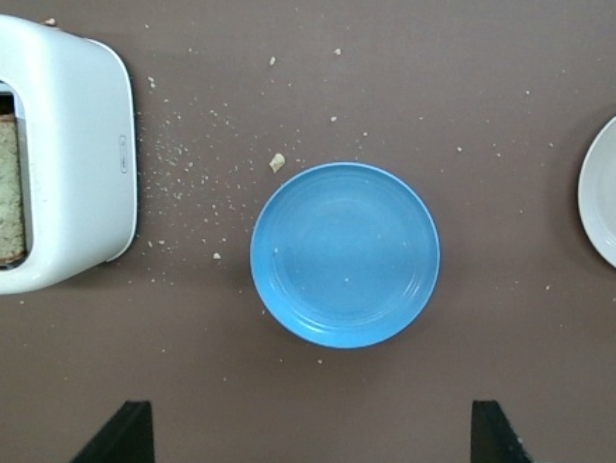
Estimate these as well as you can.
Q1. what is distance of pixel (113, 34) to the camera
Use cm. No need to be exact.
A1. 57 cm

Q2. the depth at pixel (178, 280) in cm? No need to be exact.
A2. 61 cm

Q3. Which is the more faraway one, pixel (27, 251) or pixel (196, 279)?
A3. Pixel (196, 279)

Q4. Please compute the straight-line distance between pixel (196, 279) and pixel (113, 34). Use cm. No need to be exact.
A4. 27 cm

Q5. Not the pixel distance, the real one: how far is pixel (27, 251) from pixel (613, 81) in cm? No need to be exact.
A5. 58 cm

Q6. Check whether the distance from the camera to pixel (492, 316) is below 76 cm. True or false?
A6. True

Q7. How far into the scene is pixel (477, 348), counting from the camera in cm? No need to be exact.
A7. 60 cm

